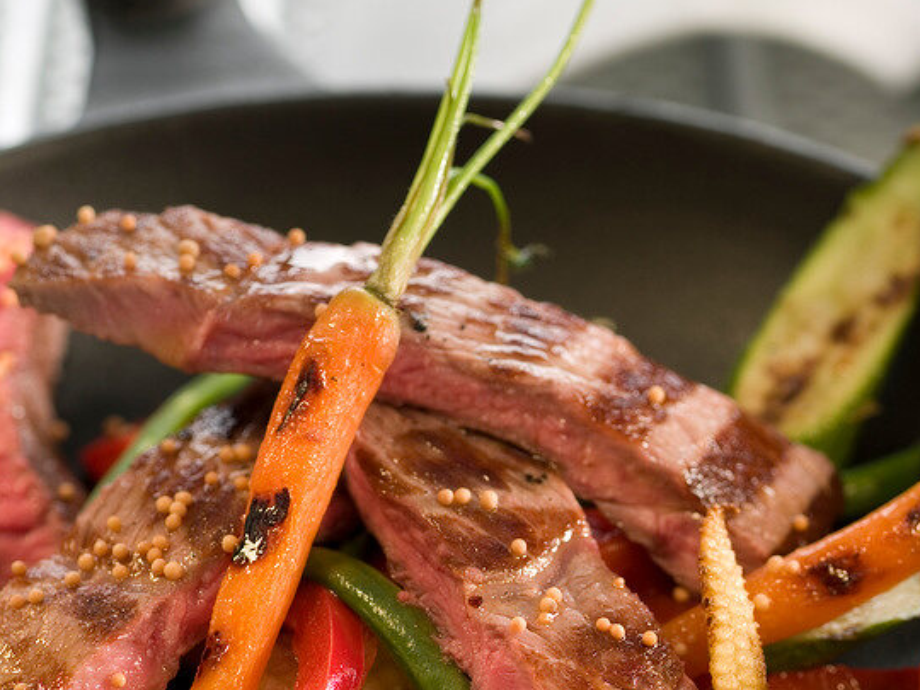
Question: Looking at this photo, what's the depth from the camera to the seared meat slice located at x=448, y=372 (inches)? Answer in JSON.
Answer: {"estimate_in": 18.4}

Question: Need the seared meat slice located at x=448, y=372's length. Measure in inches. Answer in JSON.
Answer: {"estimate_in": 5.6}

